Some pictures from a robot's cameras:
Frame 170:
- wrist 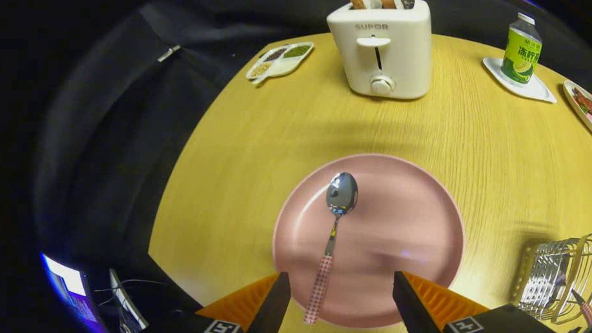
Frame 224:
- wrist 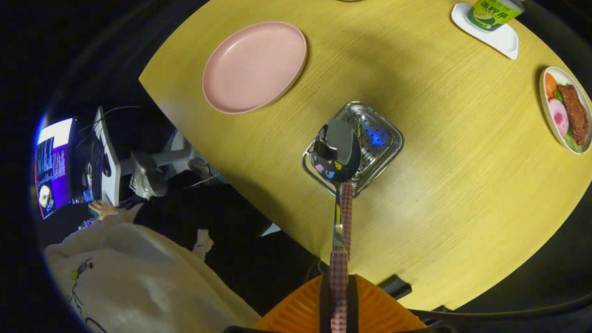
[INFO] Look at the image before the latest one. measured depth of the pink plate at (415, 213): 187 mm
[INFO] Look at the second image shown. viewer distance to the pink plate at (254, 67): 327 mm
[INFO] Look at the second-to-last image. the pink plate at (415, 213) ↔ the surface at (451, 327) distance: 161 mm
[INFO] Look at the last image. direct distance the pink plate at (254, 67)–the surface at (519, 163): 472 mm
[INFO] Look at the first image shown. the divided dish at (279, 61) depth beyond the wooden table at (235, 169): 128 mm
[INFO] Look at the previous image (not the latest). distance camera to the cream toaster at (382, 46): 196 mm
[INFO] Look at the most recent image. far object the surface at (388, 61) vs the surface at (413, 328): the surface at (388, 61)
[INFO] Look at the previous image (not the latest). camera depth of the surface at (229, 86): 547 mm
